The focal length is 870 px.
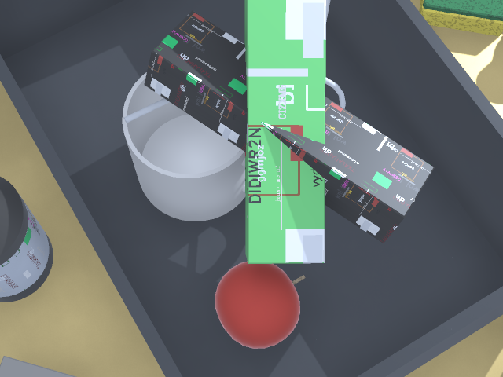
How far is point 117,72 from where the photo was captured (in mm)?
689

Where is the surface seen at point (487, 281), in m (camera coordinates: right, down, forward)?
(0.171, 0.068, 0.628)

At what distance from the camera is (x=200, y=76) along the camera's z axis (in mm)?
537

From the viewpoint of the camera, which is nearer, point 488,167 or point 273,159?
point 273,159

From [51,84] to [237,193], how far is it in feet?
0.594

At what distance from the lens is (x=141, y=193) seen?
0.652m

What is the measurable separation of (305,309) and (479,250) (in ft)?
0.447

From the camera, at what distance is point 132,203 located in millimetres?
649

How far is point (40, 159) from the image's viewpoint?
66.5 cm

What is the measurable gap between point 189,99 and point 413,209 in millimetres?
201

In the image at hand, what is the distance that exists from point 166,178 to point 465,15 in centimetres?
28.5

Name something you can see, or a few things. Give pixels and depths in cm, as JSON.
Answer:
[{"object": "box", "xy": [349, 150], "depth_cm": 53.6}]

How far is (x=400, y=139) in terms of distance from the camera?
2.195 feet

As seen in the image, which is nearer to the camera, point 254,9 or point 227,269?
point 254,9

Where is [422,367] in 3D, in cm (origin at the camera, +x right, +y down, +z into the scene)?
(12.0, 12.6, 60.8)

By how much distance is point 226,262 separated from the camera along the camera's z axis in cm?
63.3

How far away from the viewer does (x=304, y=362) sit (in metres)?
0.606

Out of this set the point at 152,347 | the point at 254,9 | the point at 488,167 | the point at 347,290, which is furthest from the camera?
the point at 347,290
